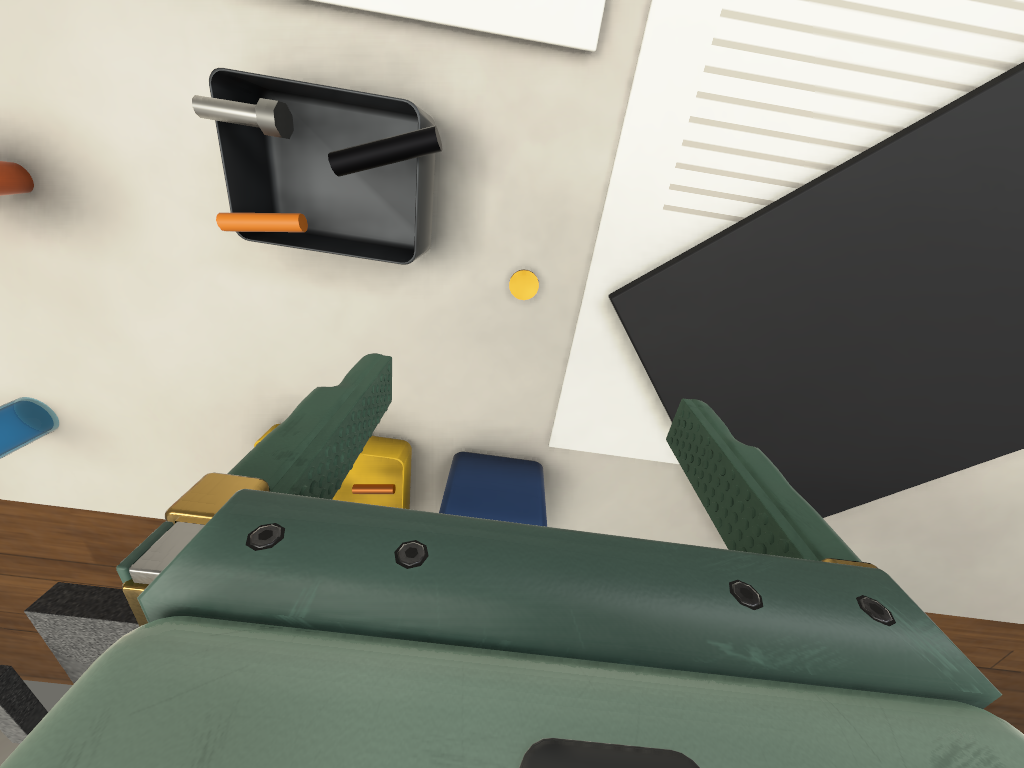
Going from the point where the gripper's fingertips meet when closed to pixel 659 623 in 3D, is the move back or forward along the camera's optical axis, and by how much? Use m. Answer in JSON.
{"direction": "back", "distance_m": 0.100}

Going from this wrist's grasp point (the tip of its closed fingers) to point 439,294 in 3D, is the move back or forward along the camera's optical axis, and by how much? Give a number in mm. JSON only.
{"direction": "forward", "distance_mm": 197}

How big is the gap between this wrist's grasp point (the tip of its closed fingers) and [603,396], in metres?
0.250

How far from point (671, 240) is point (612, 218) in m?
0.053

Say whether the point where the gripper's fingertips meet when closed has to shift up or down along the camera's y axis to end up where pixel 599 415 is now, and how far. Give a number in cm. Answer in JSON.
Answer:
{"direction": "down", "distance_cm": 2.6}

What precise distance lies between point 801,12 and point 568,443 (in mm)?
370

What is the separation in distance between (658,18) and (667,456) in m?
0.366

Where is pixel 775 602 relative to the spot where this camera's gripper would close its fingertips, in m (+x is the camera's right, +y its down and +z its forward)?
(0.030, 0.027, -0.094)

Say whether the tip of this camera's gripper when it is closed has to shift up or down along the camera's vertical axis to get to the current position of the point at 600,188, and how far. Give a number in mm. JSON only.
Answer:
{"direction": "up", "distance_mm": 160}

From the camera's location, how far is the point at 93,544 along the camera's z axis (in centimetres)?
165.0

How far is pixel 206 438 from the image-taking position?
42.8cm

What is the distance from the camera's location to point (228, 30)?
0.269 meters

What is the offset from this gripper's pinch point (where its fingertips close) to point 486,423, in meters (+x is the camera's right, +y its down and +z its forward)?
(-0.036, 0.036, 0.258)

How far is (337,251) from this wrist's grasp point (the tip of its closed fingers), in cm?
21.5

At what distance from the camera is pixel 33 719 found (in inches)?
39.46

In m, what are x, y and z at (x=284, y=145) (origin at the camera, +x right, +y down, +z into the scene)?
(-0.174, -0.183, 0.298)

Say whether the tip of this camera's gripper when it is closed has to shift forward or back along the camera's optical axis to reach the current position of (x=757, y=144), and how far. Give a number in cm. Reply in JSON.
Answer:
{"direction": "forward", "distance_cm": 13.7}

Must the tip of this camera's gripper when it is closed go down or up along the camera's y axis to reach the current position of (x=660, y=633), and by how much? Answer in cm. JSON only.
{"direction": "down", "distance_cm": 2.7}

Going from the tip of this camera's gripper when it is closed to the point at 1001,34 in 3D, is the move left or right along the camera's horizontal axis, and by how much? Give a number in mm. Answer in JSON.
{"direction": "right", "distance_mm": 315}

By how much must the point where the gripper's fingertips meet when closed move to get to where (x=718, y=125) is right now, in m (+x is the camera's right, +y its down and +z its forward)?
(0.142, -0.195, 0.132)
